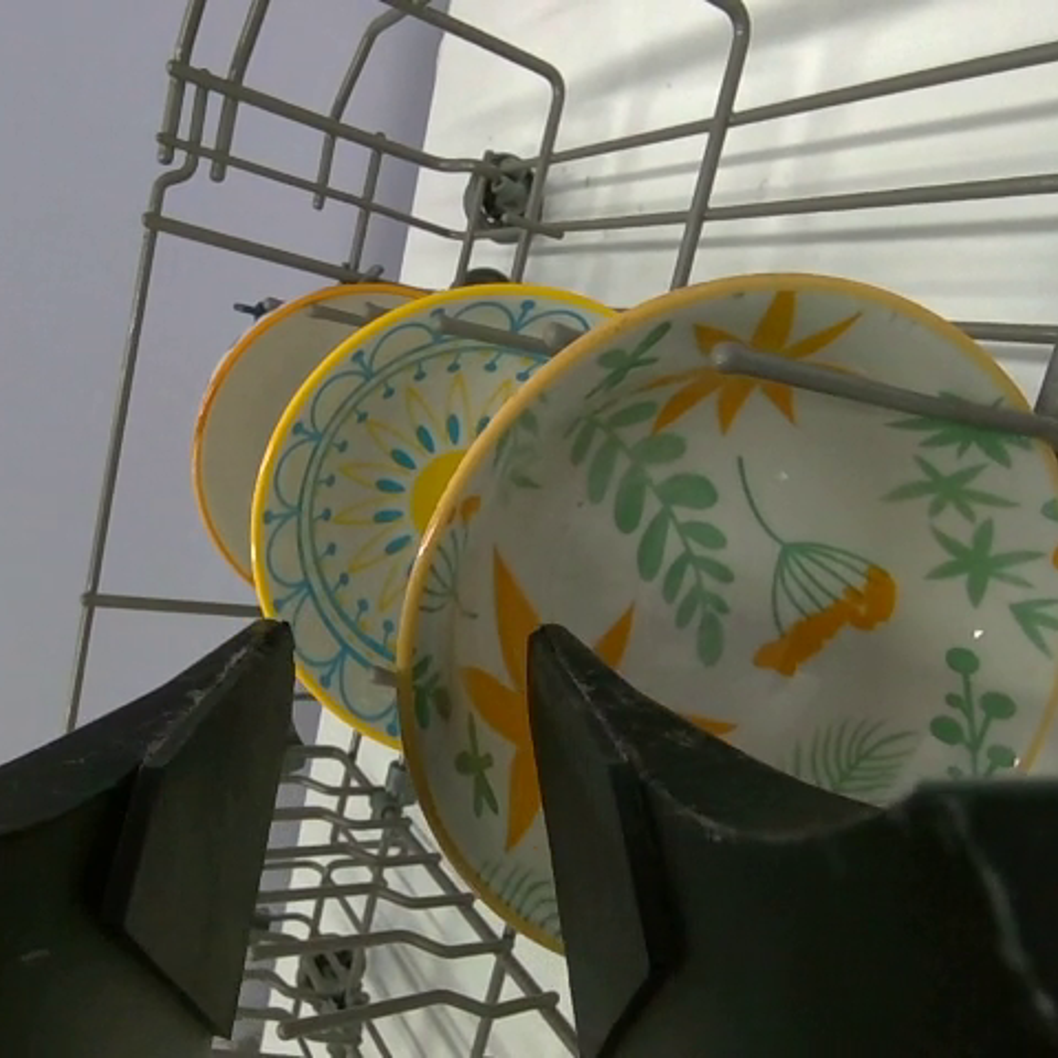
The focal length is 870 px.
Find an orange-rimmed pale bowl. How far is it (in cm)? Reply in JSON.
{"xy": [247, 408], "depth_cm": 26.6}
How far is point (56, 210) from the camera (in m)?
0.44
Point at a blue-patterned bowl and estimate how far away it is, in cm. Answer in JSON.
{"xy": [373, 486], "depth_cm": 22.5}
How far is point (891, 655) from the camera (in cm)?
17.2
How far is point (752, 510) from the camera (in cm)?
17.5
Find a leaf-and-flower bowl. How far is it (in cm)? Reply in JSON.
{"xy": [803, 552], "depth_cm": 17.7}
